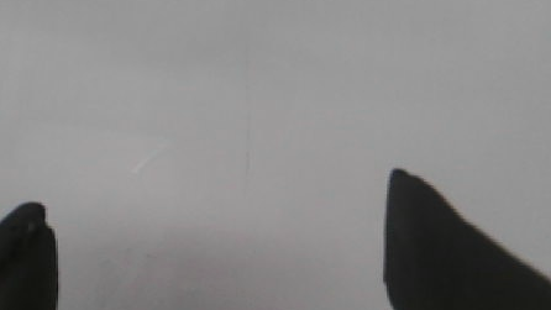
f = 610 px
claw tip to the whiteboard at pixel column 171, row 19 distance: 18.4 centimetres
